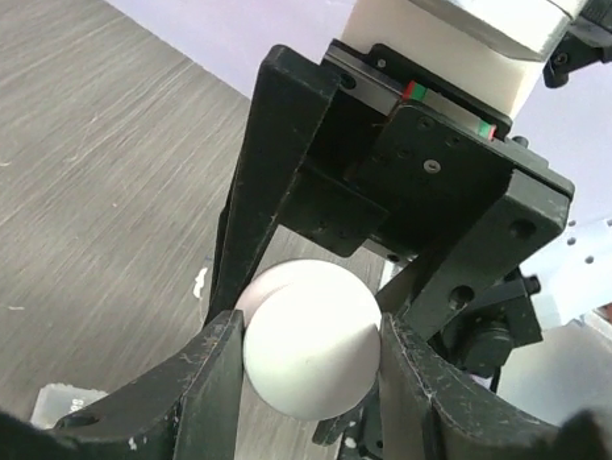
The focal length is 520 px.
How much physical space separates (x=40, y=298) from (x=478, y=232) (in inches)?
11.39

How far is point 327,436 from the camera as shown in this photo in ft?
0.63

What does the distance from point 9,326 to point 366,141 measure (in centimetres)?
26.0

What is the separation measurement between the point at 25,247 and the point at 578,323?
645mm

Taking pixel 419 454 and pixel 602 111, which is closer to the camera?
pixel 419 454

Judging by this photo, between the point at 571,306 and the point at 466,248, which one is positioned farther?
the point at 571,306

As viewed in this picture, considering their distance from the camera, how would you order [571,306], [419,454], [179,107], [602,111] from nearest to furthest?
[419,454]
[571,306]
[179,107]
[602,111]

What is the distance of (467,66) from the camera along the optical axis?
0.15 metres

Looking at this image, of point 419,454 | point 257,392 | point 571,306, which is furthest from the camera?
point 571,306

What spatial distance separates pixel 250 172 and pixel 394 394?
85 millimetres

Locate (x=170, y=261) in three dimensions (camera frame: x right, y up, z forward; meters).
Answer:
(-0.106, -0.025, 0.406)

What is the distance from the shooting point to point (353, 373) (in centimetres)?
13.9

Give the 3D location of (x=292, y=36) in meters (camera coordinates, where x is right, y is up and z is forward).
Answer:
(-0.015, 0.220, 0.605)

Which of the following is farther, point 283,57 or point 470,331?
point 470,331

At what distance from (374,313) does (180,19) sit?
568 mm

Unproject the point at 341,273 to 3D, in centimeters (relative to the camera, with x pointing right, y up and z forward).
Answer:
(1.0, -1.3, 14.9)

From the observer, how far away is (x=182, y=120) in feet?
1.73

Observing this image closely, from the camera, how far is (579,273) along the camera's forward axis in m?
0.33

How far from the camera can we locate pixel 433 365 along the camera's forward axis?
0.332ft

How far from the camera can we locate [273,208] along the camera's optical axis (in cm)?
16.7

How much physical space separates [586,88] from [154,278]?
19.59 inches

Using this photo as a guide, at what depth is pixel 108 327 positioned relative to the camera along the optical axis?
0.34 meters

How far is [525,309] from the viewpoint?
341 millimetres
